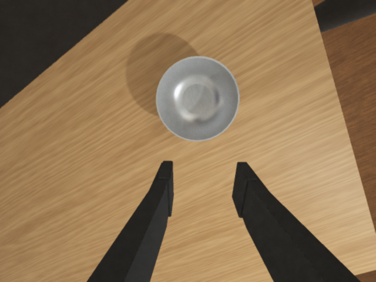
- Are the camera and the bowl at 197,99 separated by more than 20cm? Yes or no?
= Yes.
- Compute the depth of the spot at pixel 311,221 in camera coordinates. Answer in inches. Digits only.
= 18.1
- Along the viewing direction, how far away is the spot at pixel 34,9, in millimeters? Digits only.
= 554
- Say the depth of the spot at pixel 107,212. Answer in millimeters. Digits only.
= 481
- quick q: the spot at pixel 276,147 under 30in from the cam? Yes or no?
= Yes.
